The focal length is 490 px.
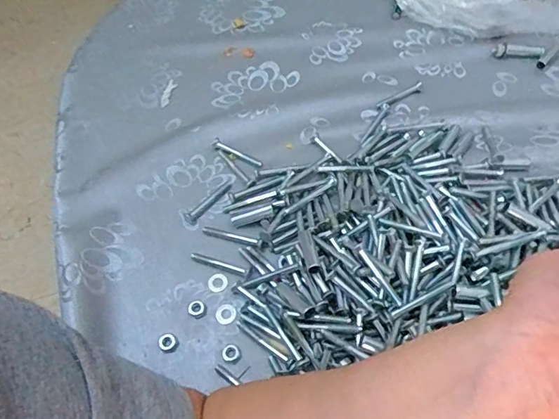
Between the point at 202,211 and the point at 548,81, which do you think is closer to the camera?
the point at 202,211

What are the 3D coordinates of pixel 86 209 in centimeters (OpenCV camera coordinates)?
(-17.6, 0.0, 44.8)

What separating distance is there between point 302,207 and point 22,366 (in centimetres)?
27.0

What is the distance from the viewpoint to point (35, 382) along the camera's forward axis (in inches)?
8.50

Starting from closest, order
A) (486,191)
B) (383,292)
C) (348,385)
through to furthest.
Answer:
1. (348,385)
2. (383,292)
3. (486,191)

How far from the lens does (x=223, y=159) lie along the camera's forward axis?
485mm

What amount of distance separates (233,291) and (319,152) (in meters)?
0.16

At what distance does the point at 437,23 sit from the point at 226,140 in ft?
0.96

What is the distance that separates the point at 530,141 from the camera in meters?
0.48

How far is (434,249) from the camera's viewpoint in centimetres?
39.5

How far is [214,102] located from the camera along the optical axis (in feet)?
1.74

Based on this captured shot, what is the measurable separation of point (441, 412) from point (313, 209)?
0.26 meters

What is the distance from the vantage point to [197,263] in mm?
424

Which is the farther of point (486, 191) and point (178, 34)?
point (178, 34)

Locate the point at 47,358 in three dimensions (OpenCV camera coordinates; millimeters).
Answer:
(-108, 69, 228)

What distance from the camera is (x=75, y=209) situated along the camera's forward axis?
446 mm

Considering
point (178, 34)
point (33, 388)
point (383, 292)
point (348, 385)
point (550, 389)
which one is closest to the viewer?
point (550, 389)

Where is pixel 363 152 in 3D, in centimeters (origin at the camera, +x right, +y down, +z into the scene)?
(8.0, -5.4, 46.7)

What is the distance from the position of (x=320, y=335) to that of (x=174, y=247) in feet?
0.50

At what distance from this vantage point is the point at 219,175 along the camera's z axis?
47.6cm

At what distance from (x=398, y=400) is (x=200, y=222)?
0.27m

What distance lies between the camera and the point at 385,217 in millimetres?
420

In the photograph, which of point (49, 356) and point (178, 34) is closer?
point (49, 356)
